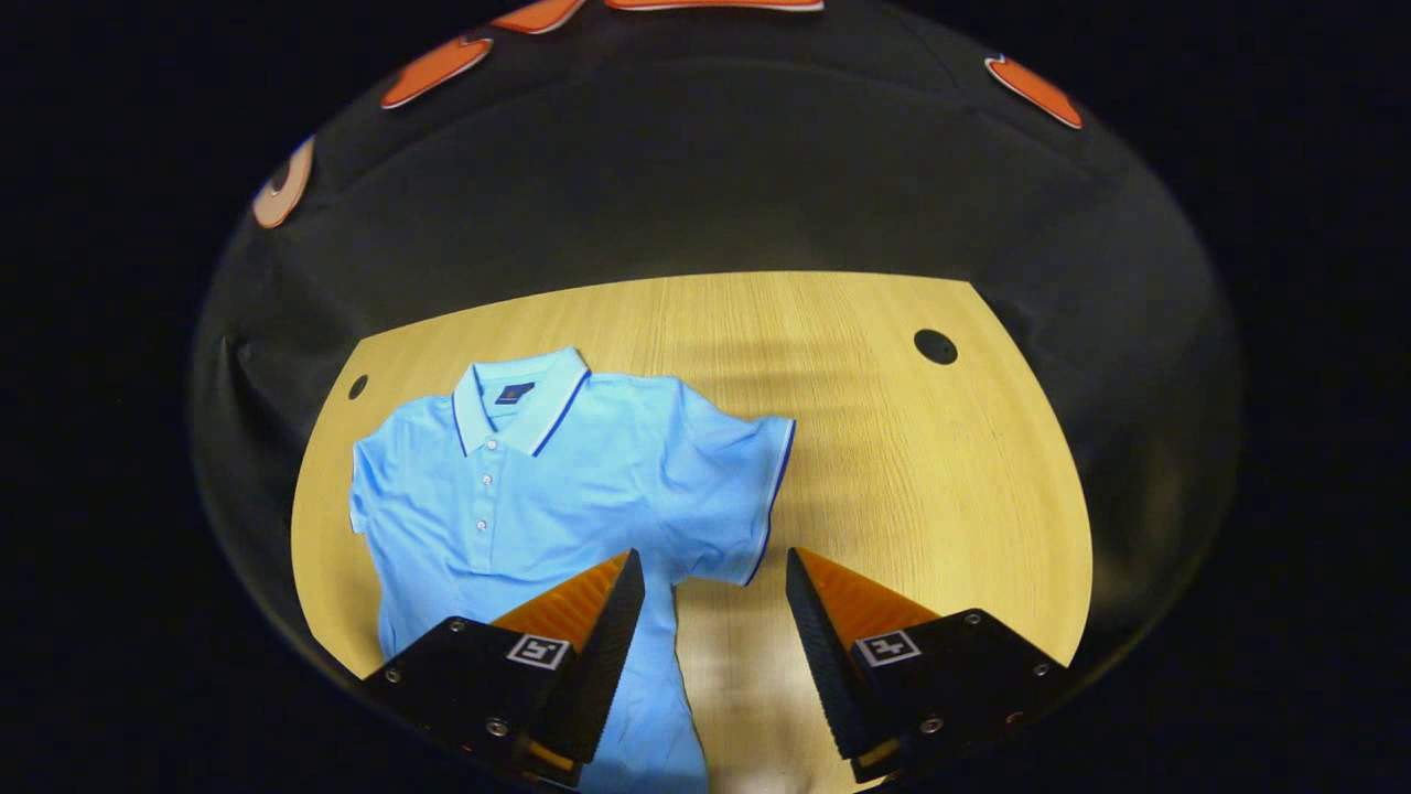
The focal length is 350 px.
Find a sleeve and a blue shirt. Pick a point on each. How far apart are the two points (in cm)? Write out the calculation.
Sleeve: pixel (718, 478), depth ≈ 25.1 cm
Blue shirt: pixel (536, 472), depth ≈ 25.8 cm
Gap in the image plane ≈ 14.7 cm
Depth gap = 25.8 - 25.1 = 0.7 cm
Total distance = √(gap in the image plane² + depth gap²) = √(14.7² + 0.7²) = 14.7 cm
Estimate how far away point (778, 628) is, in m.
0.182
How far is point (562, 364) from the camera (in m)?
0.317
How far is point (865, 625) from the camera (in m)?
0.076
